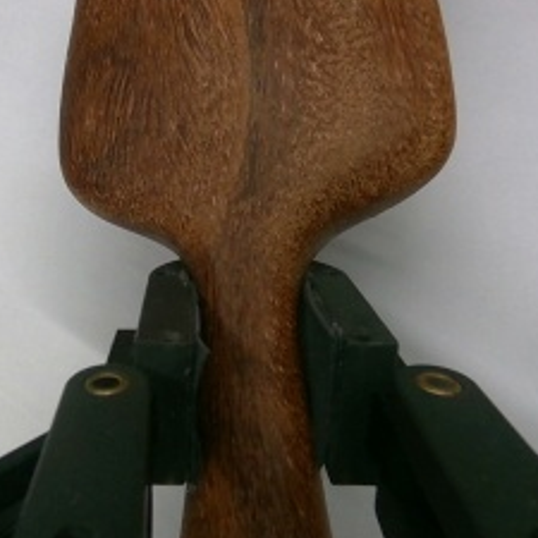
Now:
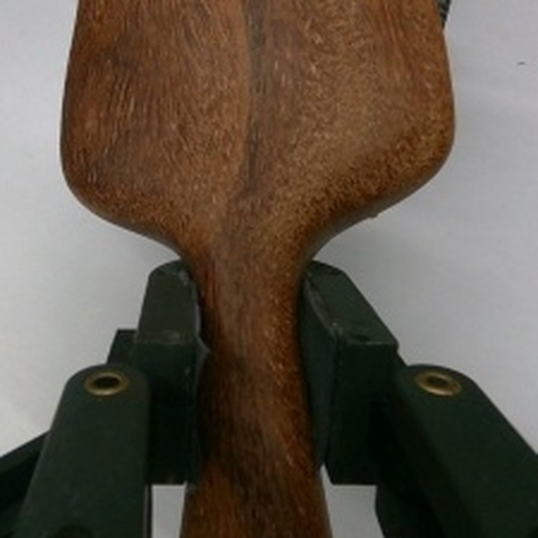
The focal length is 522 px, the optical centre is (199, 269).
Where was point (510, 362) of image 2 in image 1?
[507, 282]
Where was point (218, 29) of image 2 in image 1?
moved
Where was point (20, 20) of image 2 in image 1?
out of view
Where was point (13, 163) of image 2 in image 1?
out of view
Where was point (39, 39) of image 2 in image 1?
out of view
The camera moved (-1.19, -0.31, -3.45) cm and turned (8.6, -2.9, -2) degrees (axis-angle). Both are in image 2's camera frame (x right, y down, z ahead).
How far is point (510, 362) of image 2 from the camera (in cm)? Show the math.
Match in image 1: (507, 282)
Lens distortion: small
Corrected for the turn = (507, 282) rotated by (-8.6, 2.9, 2) degrees = (547, 375)
Disparity in x = 547 - 510 = 37 px
Pixels from centre = 547 - 199 = 348 px
Depth = (focal length * move right - pixels from centre * move ahead) / disparity = (522 * (-1.19) - 348 * (-3.45)) / 37 = (-621.18 - (-1200.6)) / 37 = 579.42 / 37 = 15.7 cm
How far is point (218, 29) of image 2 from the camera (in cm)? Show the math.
Match in image 1: it moved, so can't triangulate
Depth: about 8.8 cm
